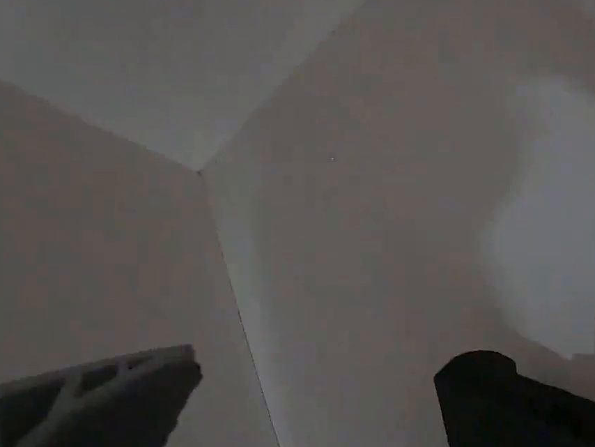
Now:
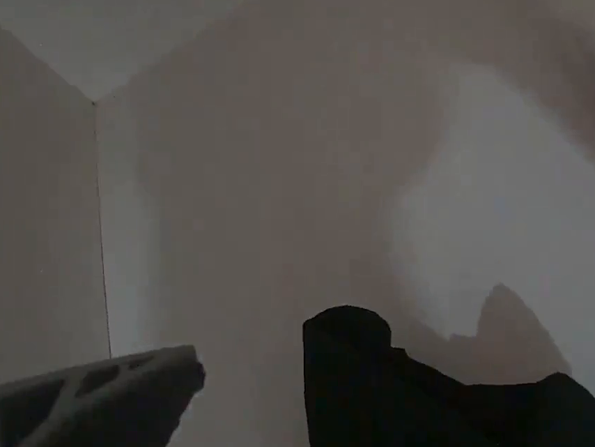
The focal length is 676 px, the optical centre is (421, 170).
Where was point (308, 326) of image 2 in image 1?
[440, 375]
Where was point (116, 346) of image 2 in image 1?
[270, 400]
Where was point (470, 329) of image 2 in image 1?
[590, 347]
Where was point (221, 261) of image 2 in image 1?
[347, 309]
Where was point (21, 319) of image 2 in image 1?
hidden
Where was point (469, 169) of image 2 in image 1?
[558, 188]
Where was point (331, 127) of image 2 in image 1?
[419, 164]
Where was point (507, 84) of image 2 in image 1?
[579, 94]
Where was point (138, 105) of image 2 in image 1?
[239, 168]
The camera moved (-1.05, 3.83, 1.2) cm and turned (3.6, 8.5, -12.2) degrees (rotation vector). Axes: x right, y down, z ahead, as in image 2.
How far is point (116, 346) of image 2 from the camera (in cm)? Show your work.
Same point in image 1: (270, 400)
Lens distortion: too large to triangulate
Depth ~ 36.6 cm
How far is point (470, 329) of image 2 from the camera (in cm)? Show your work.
Same point in image 1: (590, 347)
Lens distortion: small
Corrected for the turn = (590, 347) rotated by (-3.6, -8.5, 12.2) degrees = (444, 410)
Shift in y = 410 - 329 = 81 px
Pixels from centre = 410 - 170 = 240 px
Depth = (focal length * move down - pixels from centre * move ahead) / shift = (676 * 3.83 - 240 * 1.2) / 81 = (2589.08 - 288) / 81 = 2301.08 / 81 = 28.4 cm
